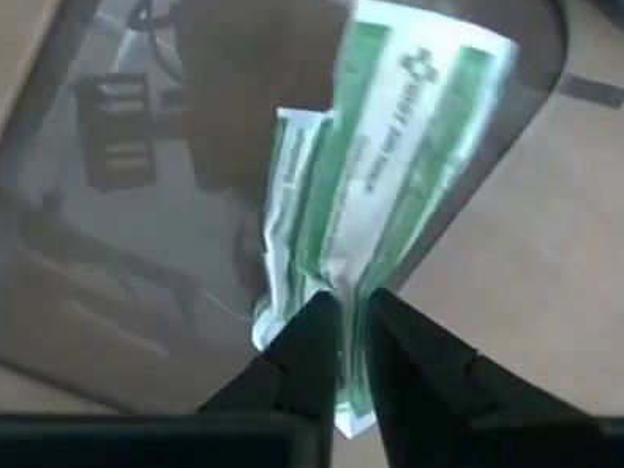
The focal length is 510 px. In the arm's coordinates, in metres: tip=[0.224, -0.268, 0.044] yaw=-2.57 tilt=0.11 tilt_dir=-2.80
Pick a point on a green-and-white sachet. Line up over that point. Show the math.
Green-and-white sachet: at (383, 163)
Where the gripper would land: (316, 229)
Error right in the image ≈ 0.005 m
Error up in the image ≈ 0.032 m
Image right, in the arm's axes = (cos(yaw), sin(yaw)) = (cos(-2.57), sin(-2.57)) = (-0.841, -0.541)
Image up, in the arm's axes = (-sin(yaw), cos(yaw)) = (0.541, -0.841)
Move = error right × image right + error up × image up = 0.005 × (-0.841, -0.541) + 0.032 × (0.541, -0.841) = (0.013, -0.030) m
New position = tip + move = (0.224, -0.268) + (0.013, -0.030) = (0.237, -0.298) m
Distance to move = √(0.013² + (-0.030)²) = 0.033 m
Lined up already (within 0.02 m)? 0.033 ≥ 0.02, so no
